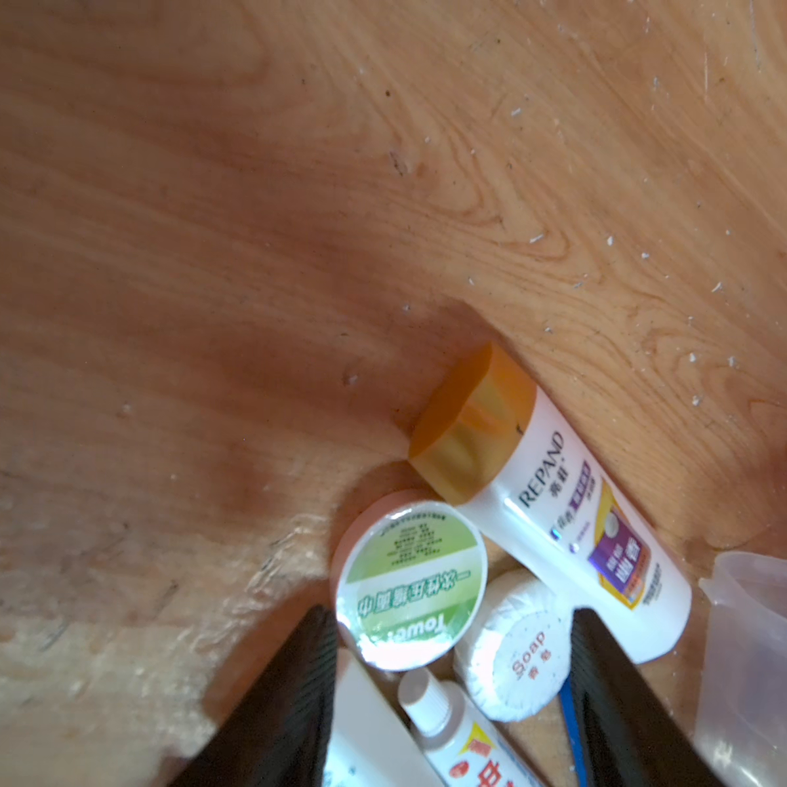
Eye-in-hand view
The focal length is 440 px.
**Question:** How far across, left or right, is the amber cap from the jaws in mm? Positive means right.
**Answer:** +4

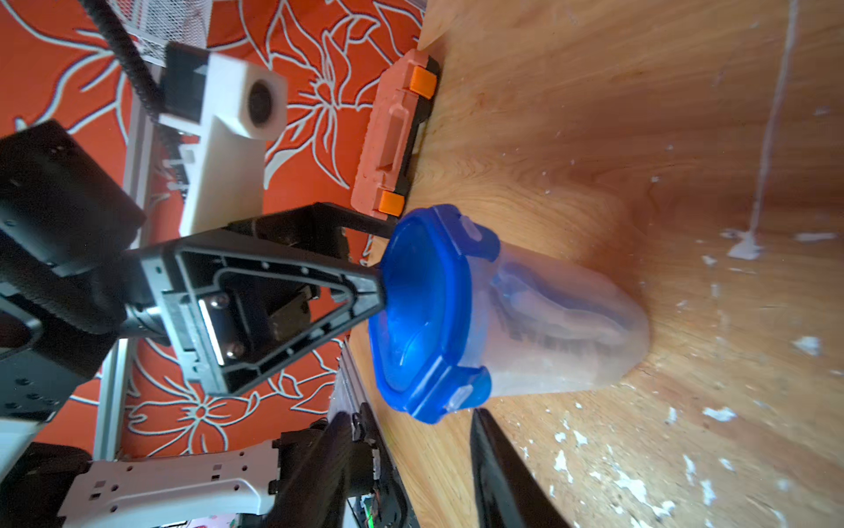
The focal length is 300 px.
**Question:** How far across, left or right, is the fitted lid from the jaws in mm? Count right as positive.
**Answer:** +2

